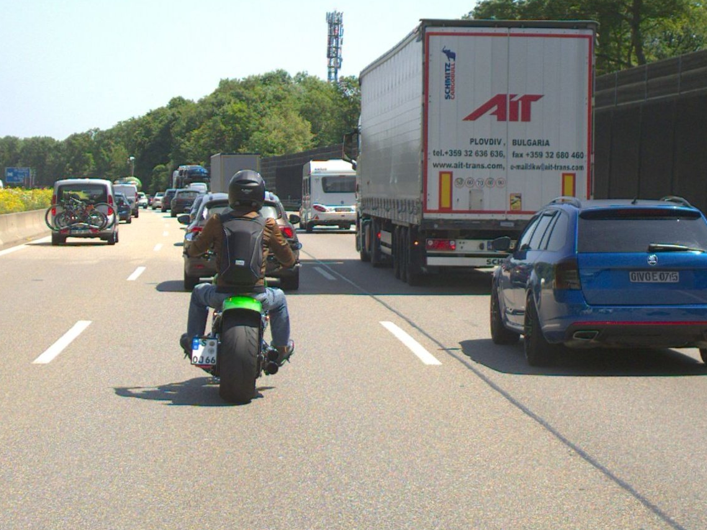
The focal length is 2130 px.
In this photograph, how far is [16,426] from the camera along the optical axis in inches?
540

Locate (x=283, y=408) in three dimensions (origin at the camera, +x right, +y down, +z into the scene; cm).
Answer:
(-49, 100, 1491)

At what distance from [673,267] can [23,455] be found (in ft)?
22.4

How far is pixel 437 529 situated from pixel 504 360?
9754mm

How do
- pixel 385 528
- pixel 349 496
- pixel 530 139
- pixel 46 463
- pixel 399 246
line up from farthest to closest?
pixel 399 246, pixel 530 139, pixel 46 463, pixel 349 496, pixel 385 528

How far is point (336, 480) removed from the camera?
446 inches

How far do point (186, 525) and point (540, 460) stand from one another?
320cm

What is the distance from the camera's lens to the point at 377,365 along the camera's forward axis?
18.5m

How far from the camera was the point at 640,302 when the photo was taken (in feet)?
56.9

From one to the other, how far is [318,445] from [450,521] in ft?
9.90

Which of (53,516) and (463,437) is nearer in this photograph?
(53,516)

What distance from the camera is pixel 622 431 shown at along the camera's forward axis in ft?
45.2

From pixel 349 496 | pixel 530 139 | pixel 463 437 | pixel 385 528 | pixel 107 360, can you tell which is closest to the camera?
pixel 385 528

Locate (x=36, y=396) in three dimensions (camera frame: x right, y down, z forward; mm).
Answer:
(-2330, 963, 15608)

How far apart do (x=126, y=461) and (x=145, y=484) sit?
3.34 feet

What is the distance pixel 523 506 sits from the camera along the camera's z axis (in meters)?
10.5

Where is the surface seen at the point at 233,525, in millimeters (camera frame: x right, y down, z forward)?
(-550, 1186, 9737)

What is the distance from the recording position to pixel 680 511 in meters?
10.4

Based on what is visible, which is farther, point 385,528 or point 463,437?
point 463,437

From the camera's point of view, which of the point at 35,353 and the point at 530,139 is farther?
the point at 530,139

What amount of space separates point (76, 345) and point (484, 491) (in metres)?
10.2

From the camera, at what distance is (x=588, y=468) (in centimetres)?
1191

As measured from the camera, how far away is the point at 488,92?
31.0 meters
